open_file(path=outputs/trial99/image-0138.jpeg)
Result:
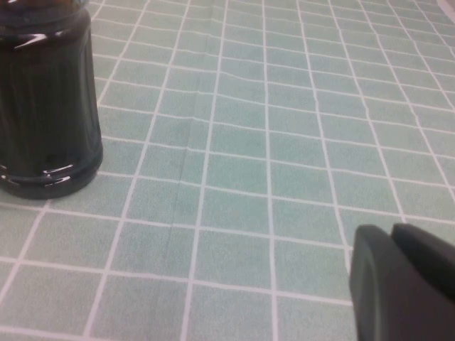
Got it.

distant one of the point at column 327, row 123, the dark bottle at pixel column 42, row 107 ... The point at column 327, row 123
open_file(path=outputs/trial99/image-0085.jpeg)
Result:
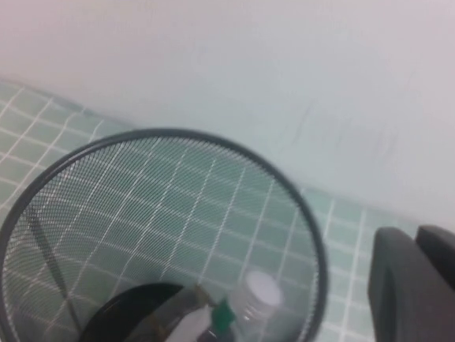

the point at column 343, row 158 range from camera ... 69.8 cm
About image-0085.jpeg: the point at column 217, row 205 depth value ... 71.9 cm
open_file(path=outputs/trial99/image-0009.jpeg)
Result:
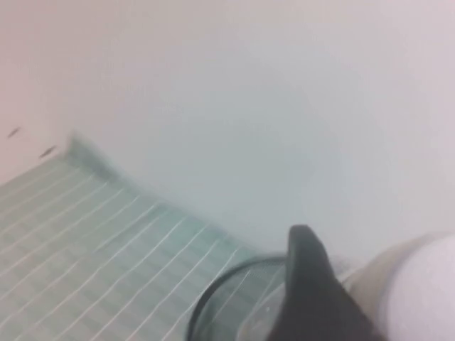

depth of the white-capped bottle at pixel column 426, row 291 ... 8.4 cm
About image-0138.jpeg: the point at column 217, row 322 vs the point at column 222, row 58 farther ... The point at column 222, row 58
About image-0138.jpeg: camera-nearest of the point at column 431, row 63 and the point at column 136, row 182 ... The point at column 136, row 182
